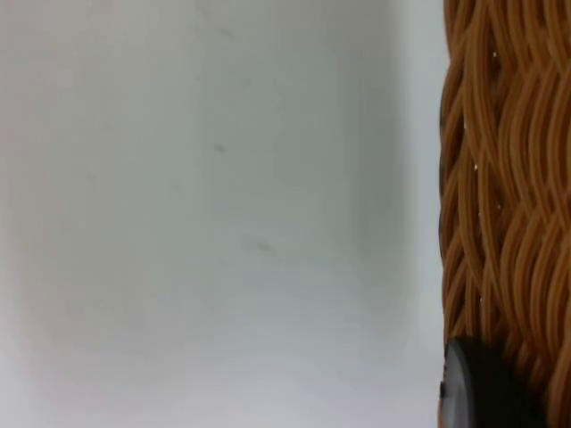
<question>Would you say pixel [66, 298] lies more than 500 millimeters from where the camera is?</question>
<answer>Nope.</answer>
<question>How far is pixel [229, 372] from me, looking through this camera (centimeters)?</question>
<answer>28.8 centimeters.</answer>
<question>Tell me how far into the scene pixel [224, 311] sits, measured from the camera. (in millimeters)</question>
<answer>286 millimeters.</answer>
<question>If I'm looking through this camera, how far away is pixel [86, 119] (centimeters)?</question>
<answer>25.5 centimeters.</answer>
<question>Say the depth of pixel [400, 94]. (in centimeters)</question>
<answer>33.3 centimeters.</answer>
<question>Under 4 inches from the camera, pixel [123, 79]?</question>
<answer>Nope.</answer>
